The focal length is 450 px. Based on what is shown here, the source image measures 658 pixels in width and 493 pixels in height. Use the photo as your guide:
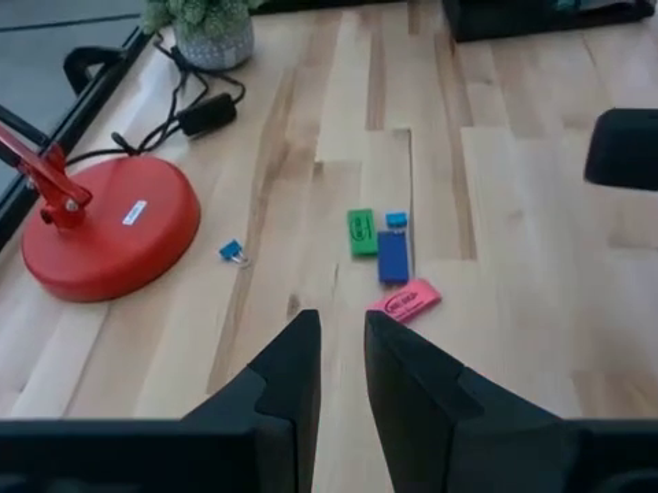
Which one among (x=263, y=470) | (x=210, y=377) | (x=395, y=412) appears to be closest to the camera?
(x=263, y=470)

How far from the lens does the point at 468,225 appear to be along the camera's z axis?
1.125 ft

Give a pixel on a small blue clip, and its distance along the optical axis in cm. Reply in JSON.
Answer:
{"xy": [232, 254], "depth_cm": 34.2}

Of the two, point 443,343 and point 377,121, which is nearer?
point 443,343

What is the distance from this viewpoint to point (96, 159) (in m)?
0.444

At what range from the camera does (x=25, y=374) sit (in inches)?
11.61

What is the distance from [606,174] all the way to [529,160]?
0.168 m

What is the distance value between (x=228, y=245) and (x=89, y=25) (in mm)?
3142

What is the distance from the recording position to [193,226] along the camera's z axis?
361mm

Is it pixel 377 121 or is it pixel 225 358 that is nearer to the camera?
pixel 225 358

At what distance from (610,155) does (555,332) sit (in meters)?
0.116

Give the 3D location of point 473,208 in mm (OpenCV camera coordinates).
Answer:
(111, -29, 352)

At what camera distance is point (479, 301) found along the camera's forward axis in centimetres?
30.0

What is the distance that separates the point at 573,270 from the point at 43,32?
3494 millimetres

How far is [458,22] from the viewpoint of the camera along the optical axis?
50.9 cm

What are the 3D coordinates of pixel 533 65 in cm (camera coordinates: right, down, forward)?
(20.9, -18.7, 46.9)

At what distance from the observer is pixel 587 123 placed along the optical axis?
402 millimetres

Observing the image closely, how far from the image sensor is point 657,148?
0.685 feet

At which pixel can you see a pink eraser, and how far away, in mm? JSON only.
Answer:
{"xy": [407, 300], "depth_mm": 298}
